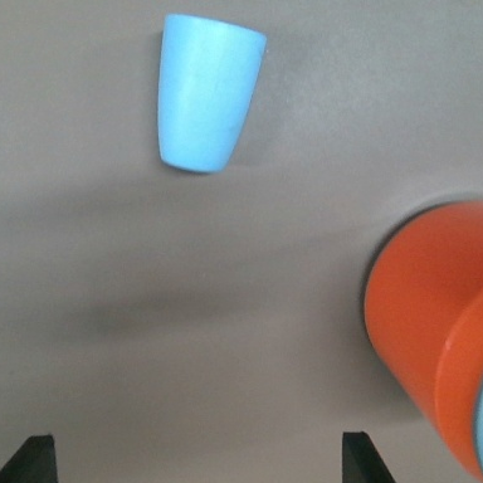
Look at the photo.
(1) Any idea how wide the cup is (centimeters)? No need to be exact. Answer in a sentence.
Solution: The breadth of the cup is about 7 cm.
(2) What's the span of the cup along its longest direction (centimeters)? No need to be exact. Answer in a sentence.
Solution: Physically, the cup is about 11 cm in length.
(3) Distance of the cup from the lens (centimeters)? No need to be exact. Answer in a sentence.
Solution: Measured from the camera, the cup is 35 cm away.
